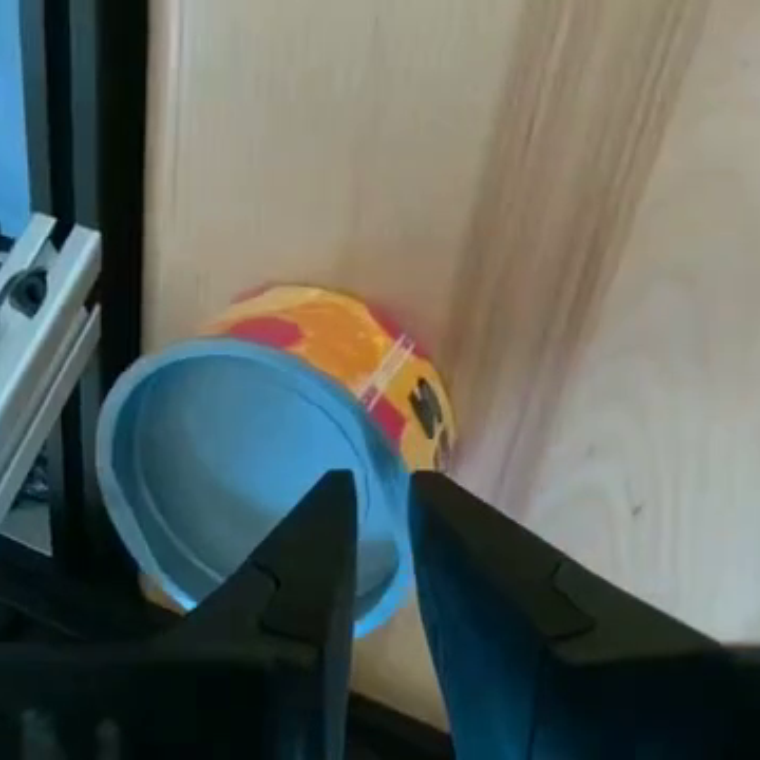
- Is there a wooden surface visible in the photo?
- Yes, there is.
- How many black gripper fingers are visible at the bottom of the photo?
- There are two black gripper fingers visible.
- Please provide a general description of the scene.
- A round, open container with a blue interior and a colourful orange, yellow and red exterior rests on a pale wooden surface. Dark gripper fingers extend over it from the bottom of the view. Black framing and a silver metal part appear along the left side.
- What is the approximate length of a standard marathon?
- About 42.2 kilometres
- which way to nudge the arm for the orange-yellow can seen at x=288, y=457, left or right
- Left
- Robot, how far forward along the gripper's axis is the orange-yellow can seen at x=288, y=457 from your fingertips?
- 19 millimeters
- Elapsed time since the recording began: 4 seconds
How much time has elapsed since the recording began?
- 4 seconds
